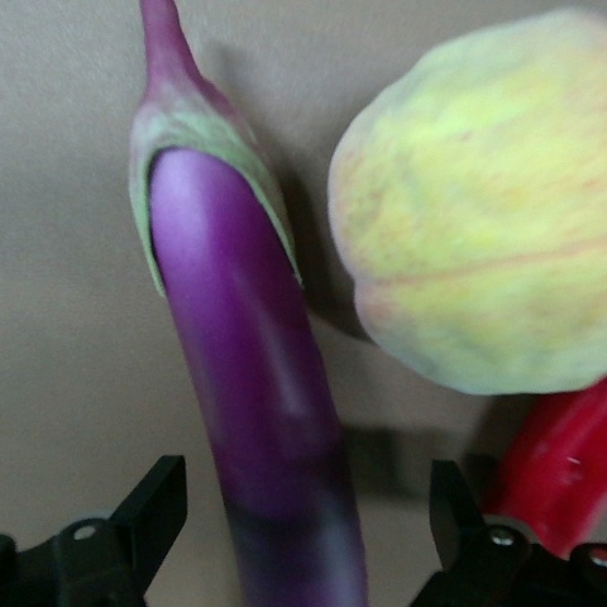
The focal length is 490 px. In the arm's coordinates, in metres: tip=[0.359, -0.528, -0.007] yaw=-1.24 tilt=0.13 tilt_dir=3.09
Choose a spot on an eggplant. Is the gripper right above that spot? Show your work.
Eggplant: pixel (253, 381)
Where the gripper would land: (308, 494)
Error right in the image ≈ -0.006 m
Error up in the image ≈ 0.055 m
Image right, in the arm's axes = (cos(yaw), sin(yaw)) = (cos(-1.24), sin(-1.24)) = (0.325, -0.946)
Image up, in the arm's axes = (-sin(yaw), cos(yaw)) = (0.946, 0.325)
Move = error right × image right + error up × image up = -0.006 × (0.325, -0.946) + 0.055 × (0.946, 0.325) = (0.050, 0.024) m
New position = tip + move = (0.359, -0.528) + (0.050, 0.024) = (0.409, -0.504) m
Length of the move = √(0.050² + 0.024²) = 0.055 m
Lined up (within 0.02 m)? 0.055 ≥ 0.02, so no
